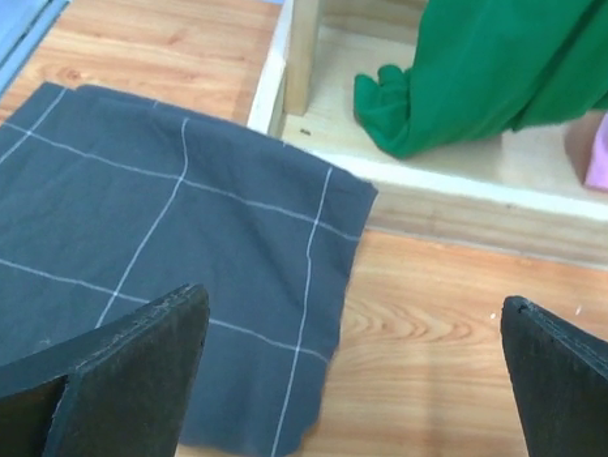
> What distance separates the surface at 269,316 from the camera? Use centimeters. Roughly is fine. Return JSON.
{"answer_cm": 27}
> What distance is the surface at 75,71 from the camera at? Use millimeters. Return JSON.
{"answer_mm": 417}
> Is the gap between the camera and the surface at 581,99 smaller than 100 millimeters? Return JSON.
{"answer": false}
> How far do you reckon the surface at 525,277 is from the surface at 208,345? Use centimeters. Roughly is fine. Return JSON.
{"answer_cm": 22}
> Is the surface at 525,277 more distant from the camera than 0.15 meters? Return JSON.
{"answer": true}
